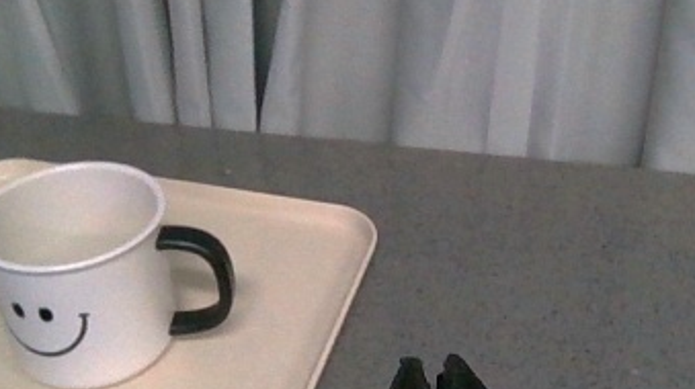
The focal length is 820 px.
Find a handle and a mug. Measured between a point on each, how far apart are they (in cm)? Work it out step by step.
Handle: pixel (173, 238), depth ~ 40.6 cm
Mug: pixel (72, 238), depth ~ 44.5 cm
Gap in the image plane ~ 6.5 cm
Depth gap = 44.5 - 40.6 = 3.9 cm
Straight-line distance = sqrt(gap in the image plane**2 + depth gap**2) = sqrt(6.5**2 + 3.9**2) = 7.6 cm
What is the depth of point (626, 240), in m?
0.546
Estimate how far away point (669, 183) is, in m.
0.611
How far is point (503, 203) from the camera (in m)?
0.586
